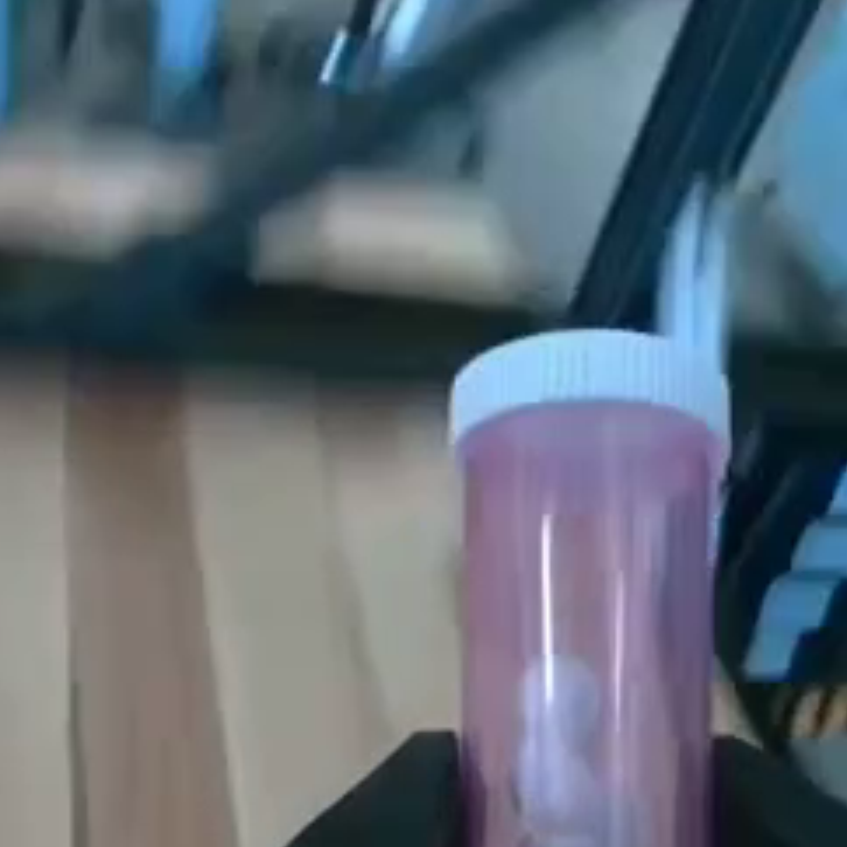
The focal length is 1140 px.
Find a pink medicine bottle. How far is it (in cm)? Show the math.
Pixel: (586, 743)
Edge pixels: (462, 716), (707, 718)
Size in the image = sqrt((707 - 462)^2 + (718 - 716)^2) = 245 px
Physical size: about 2.1 cm
Distance from the camera = focal length * physical size / size in the image = 1140 * 2.1 / 245 = 9.8 cm
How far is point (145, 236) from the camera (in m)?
0.411
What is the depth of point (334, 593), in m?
0.390
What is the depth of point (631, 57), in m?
0.435
